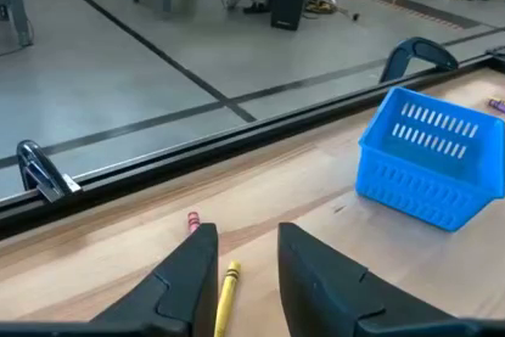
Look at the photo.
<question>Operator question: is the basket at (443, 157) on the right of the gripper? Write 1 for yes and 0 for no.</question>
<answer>1</answer>
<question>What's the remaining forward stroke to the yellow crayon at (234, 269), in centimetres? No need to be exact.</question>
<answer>Looking down the gripper's axis, the fingertips are behind the yellow crayon at (234, 269) by 15cm.</answer>
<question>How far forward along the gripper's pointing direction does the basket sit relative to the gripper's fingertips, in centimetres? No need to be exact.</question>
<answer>To be level with the basket, the gripper must still advance 32cm.</answer>
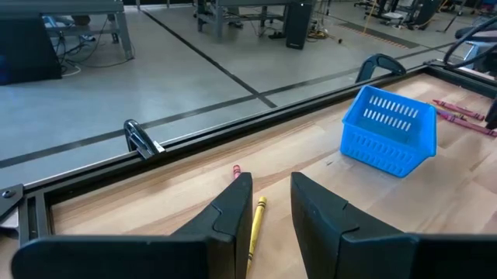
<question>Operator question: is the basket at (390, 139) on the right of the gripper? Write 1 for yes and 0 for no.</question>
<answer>1</answer>
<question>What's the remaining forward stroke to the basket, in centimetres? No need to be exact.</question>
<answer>Looking down the gripper's axis, the fingertips are behind the basket by 20cm.</answer>
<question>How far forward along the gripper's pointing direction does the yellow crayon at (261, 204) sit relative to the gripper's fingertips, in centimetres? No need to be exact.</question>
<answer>To be level with the yellow crayon at (261, 204), the gripper must still advance 14cm.</answer>
